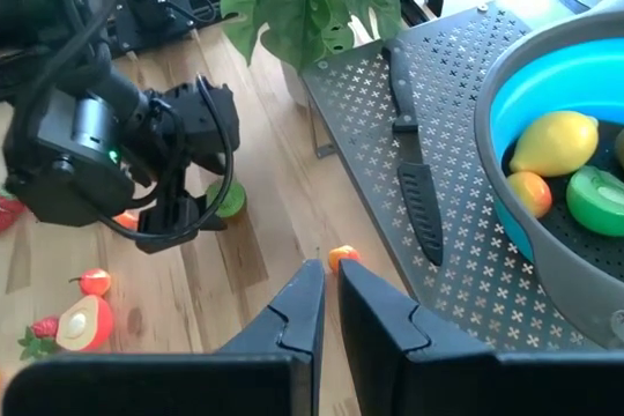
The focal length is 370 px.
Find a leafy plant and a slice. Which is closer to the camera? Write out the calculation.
Leafy plant: pixel (309, 34), depth ≈ 32.7 cm
Slice: pixel (614, 212), depth ≈ 21.7 cm
Compare the depths: 21.7 < 32.7
Closer to the camera: slice
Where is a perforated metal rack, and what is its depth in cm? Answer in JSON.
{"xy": [483, 292], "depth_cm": 24.2}
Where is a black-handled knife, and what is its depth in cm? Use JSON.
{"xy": [414, 171], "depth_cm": 28.5}
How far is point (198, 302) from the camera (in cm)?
40.3
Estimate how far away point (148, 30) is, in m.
0.601
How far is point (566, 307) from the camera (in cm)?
16.0
